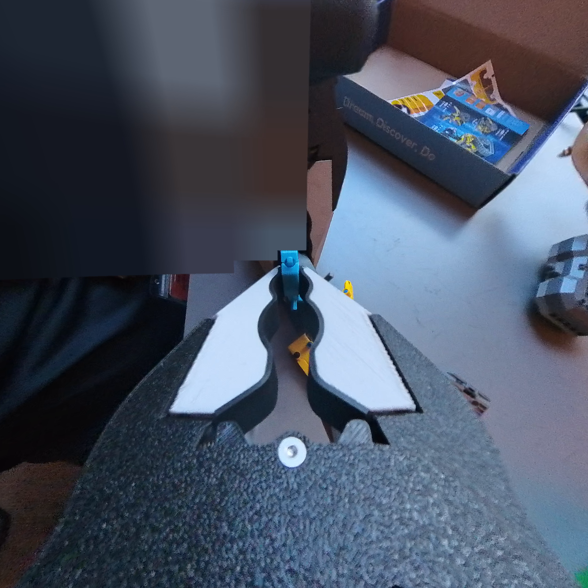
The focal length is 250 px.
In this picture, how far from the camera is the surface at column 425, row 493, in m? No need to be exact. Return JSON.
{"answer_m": 0.05}
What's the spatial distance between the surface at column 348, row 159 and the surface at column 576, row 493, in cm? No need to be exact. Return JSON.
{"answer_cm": 42}
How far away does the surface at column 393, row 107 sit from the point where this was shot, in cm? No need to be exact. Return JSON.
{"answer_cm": 30}
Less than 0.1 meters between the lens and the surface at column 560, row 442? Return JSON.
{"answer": false}
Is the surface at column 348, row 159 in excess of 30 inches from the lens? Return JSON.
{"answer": false}
